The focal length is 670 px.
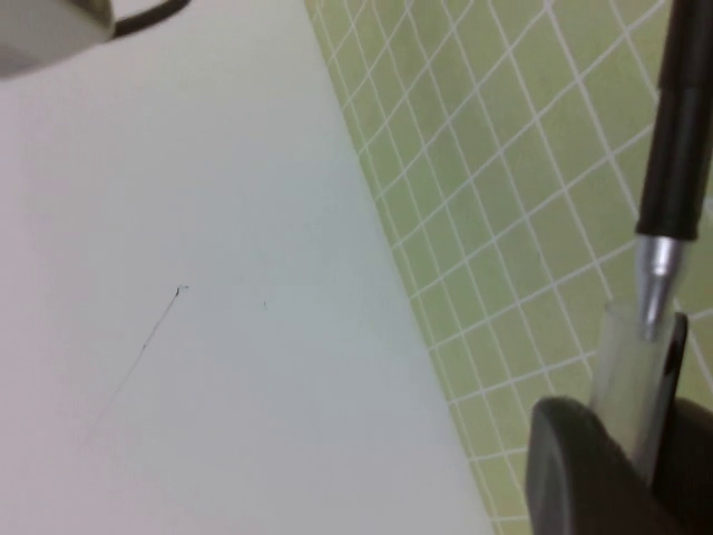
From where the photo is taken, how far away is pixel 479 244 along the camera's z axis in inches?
18.46

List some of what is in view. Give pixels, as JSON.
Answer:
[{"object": "cap", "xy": [624, 368]}]

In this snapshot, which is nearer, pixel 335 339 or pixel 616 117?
pixel 616 117

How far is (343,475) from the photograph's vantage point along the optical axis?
528 mm

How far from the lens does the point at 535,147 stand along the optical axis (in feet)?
1.32

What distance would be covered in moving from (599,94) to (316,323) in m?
0.29

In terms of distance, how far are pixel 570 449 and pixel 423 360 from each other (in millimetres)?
496

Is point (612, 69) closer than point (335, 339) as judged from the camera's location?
Yes

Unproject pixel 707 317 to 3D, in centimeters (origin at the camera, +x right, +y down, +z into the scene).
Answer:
(17.3, 1.7, 33.2)

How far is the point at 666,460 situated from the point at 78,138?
1.739ft

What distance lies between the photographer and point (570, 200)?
1.277 feet

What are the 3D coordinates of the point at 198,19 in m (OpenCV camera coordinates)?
(-0.137, -0.235, 0.609)

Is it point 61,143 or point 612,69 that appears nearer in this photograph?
point 612,69

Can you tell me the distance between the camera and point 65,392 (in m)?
0.48

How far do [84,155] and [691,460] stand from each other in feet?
1.73

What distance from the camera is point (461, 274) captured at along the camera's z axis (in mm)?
495

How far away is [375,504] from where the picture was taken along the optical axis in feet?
1.75

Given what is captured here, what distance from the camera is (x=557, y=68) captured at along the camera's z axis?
377 millimetres
